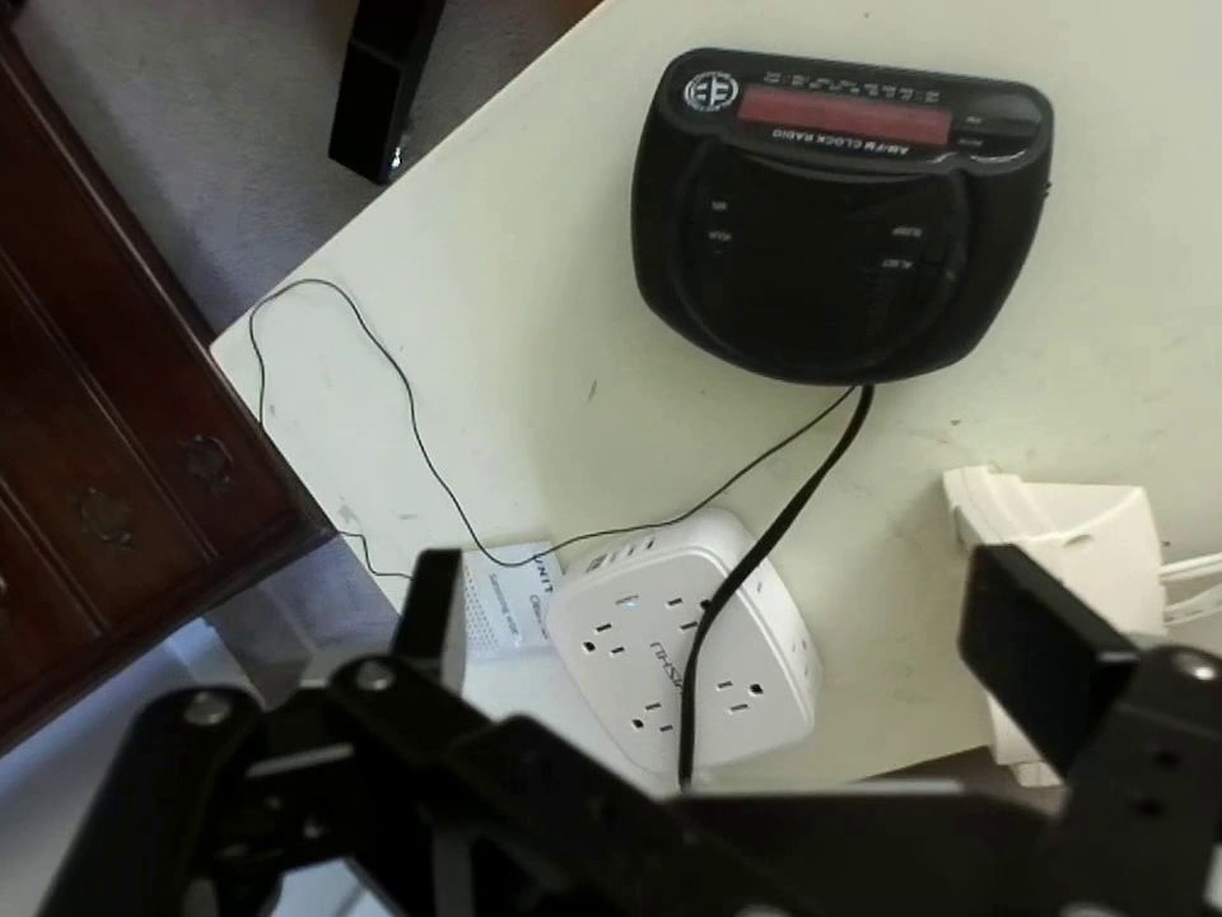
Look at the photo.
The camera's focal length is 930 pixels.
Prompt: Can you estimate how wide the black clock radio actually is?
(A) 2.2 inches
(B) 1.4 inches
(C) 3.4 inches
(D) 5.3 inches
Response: D

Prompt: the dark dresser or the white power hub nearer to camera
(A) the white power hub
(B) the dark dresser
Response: A

